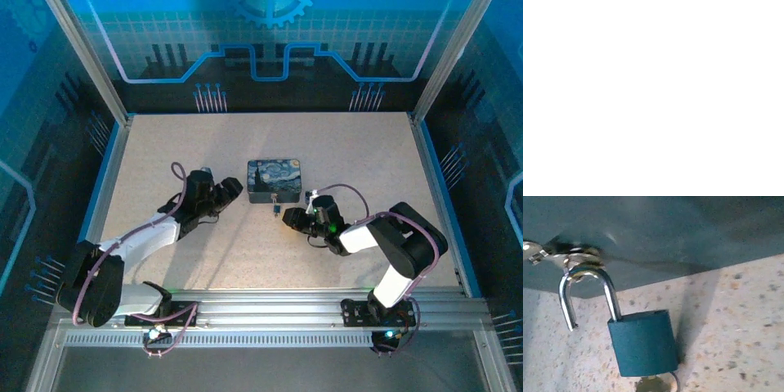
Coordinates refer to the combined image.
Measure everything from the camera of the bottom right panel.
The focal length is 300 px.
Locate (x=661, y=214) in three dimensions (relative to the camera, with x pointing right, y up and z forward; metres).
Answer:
(0.002, 0.021, 0.080)

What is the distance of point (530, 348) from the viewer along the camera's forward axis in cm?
26.4

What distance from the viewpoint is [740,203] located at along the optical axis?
73 mm

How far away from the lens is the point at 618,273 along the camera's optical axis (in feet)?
0.436

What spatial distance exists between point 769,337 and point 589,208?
0.066 m

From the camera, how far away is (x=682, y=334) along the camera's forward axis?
0.406 feet

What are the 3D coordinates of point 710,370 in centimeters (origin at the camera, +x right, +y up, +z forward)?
(2.1, -2.9, 10.9)

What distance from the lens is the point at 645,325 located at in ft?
0.371

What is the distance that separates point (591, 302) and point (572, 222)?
0.108m

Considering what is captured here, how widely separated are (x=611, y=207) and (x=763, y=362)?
66 millimetres

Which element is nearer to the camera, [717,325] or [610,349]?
[717,325]

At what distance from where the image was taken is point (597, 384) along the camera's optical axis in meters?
0.167

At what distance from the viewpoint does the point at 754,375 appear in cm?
9.5

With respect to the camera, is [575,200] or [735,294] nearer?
[575,200]

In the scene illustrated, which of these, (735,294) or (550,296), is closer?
(735,294)

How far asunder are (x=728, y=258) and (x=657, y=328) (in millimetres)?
36

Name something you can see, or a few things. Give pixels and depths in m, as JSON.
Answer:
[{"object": "padlock", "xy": [642, 341], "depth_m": 0.113}, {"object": "key", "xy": [657, 388], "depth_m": 0.126}]

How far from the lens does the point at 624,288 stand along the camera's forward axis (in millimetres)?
159
